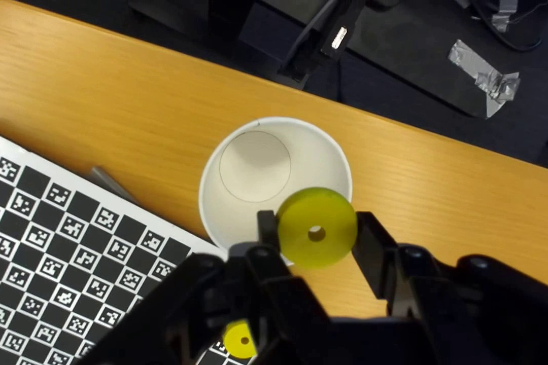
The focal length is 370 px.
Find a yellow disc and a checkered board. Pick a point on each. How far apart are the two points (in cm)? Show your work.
Yellow disc: at (315, 214), depth ≈ 16.1 cm
Checkered board: at (47, 255), depth ≈ 30.1 cm
Offset in the image plane ≈ 19.6 cm
Depth offset = 30.1 − 16.1 = 14.0 cm
Distance = √(offset in the image plane² + depth offset²) = √(19.6² + 14.0²) = 24.1 cm
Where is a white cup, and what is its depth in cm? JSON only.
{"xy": [279, 157], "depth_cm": 31.1}
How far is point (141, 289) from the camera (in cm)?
31.3
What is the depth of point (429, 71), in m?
0.368
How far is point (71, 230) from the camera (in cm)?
29.6
